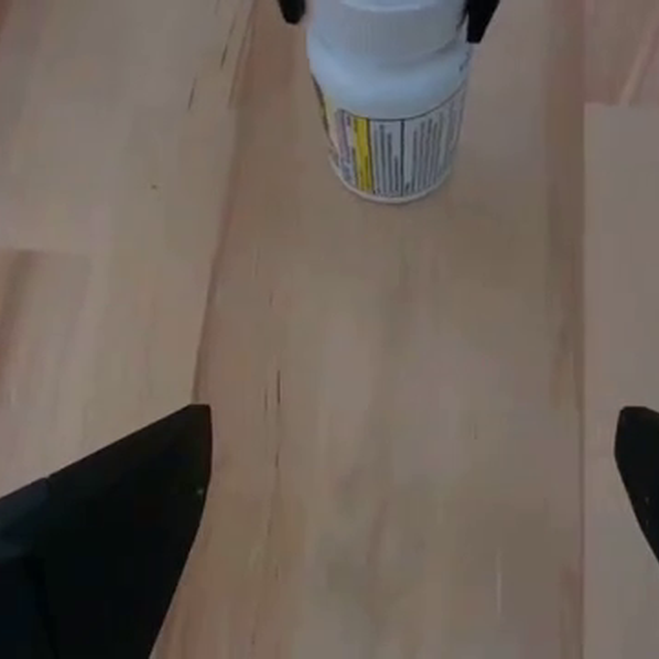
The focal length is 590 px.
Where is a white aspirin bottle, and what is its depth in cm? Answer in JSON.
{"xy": [390, 52], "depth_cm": 15.3}
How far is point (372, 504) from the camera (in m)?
0.201
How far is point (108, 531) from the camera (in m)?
0.070
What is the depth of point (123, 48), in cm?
25.0
